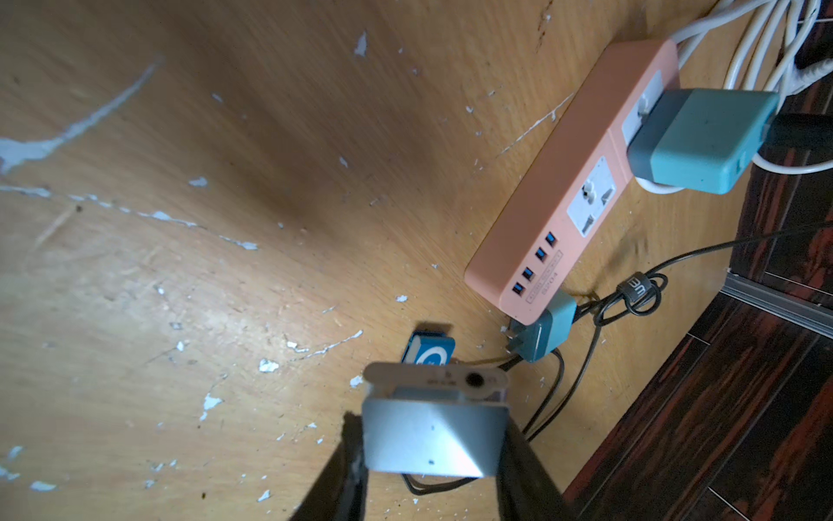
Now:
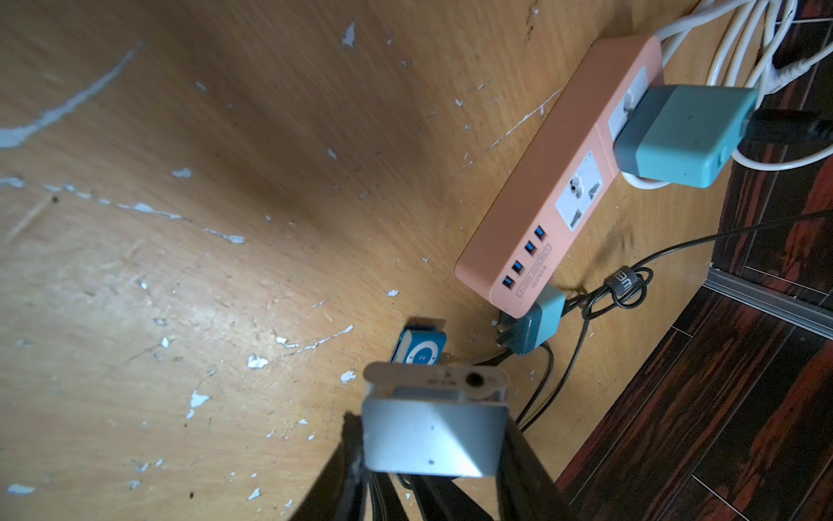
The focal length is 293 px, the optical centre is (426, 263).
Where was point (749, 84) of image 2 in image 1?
[769, 86]
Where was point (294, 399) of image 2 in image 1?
[304, 403]
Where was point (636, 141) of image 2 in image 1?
[651, 146]
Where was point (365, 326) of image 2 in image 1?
[375, 331]
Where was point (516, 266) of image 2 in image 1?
[526, 272]
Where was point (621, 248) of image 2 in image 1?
[635, 254]
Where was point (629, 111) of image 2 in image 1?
[643, 115]
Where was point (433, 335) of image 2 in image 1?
[442, 341]
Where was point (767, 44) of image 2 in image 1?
[788, 45]
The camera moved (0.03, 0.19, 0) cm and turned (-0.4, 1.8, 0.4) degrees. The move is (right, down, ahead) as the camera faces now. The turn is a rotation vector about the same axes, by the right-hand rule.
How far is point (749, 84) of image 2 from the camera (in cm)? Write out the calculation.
Match in image 1: (769, 86)
Lens distortion: small, but non-square pixels can throw off triangulation
Depth by eye ≈ 30.2 cm
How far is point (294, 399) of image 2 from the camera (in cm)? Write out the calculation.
Match in image 1: (304, 403)
Lens distortion: small, but non-square pixels can throw off triangulation
Depth by eye ≈ 15.4 cm
